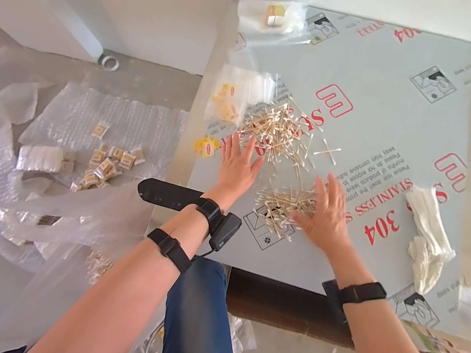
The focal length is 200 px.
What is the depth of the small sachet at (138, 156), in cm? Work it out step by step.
Opposite edges: (135, 148), (140, 164)
Physical span ~ 8.3 cm
Span in the image = sqrt((140 - 135)**2 + (164 - 148)**2) = 17 px
Distance = focal length * physical span / span in the image = 200 * 8.3 / 17 = 97.6 cm
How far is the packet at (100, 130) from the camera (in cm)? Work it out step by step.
Opposite edges: (105, 122), (95, 137)
Physical span ~ 9.3 cm
Span in the image = sqrt((105 - 95)**2 + (137 - 122)**2) = 18 px
Distance = focal length * physical span / span in the image = 200 * 9.3 / 18 = 103.3 cm
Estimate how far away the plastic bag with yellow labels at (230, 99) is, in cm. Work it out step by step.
Opposite edges: (237, 67), (223, 122)
Physical span ~ 15.4 cm
Span in the image = sqrt((237 - 223)**2 + (122 - 67)**2) = 57 px
Distance = focal length * physical span / span in the image = 200 * 15.4 / 57 = 54.0 cm
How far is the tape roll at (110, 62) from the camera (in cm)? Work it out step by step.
Opposite edges: (99, 63), (119, 63)
Physical span ~ 10.7 cm
Span in the image = 119 - 99 = 20 px
Distance = focal length * physical span / span in the image = 200 * 10.7 / 20 = 107.0 cm
